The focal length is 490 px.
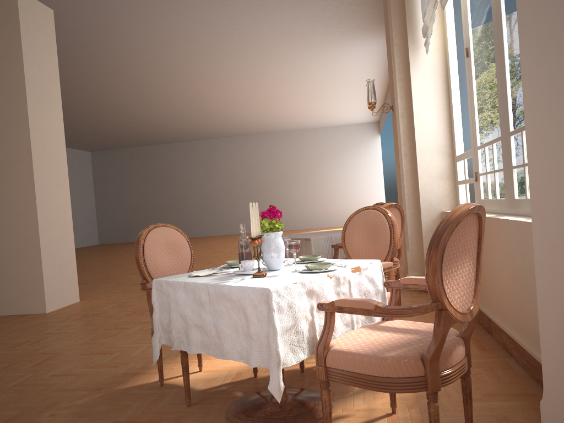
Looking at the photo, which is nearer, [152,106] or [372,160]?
[152,106]

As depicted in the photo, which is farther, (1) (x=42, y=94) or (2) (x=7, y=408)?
(1) (x=42, y=94)

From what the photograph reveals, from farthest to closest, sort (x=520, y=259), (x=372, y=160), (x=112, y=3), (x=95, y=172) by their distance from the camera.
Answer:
(x=95, y=172), (x=372, y=160), (x=112, y=3), (x=520, y=259)

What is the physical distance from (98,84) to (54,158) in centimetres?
564

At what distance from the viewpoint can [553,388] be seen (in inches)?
48.8

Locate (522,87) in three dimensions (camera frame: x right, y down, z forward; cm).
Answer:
(64, -34, 129)

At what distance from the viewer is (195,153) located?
20312mm

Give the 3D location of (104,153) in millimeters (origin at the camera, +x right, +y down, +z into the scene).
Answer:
(-7586, -2720, 20924)

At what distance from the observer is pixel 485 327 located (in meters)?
3.39

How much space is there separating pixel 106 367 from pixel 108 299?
294cm

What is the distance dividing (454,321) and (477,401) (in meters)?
0.87

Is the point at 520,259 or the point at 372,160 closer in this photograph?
the point at 520,259

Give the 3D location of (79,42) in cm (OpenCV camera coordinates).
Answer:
(-341, -294, 822)

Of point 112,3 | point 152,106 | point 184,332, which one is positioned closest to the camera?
point 184,332

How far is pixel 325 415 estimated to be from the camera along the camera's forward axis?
1834 millimetres

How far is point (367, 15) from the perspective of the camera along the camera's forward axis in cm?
806

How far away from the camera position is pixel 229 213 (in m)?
20.2

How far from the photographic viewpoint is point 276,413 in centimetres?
220

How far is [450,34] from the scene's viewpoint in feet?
14.8

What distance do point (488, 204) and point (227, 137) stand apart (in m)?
17.1

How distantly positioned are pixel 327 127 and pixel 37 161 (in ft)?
49.1

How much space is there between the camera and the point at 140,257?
278 cm

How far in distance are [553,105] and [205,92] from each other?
11869mm
